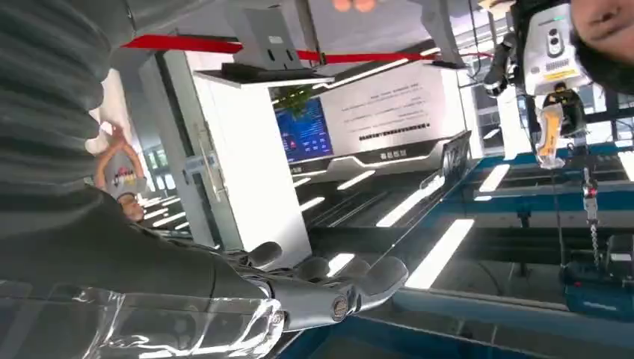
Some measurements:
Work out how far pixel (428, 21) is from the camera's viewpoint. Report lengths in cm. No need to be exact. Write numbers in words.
three hundred three centimetres
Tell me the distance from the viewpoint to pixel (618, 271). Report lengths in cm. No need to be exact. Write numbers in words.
one hundred fifty-three centimetres
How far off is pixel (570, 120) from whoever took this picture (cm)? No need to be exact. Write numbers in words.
one hundred sixty-six centimetres
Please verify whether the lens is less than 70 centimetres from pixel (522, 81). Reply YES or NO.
NO
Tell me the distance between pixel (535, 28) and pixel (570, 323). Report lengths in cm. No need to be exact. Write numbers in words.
one hundred fifty-eight centimetres
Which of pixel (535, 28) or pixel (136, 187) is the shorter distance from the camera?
pixel (535, 28)
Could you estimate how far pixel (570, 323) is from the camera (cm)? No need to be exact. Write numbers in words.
one hundred seventy-seven centimetres
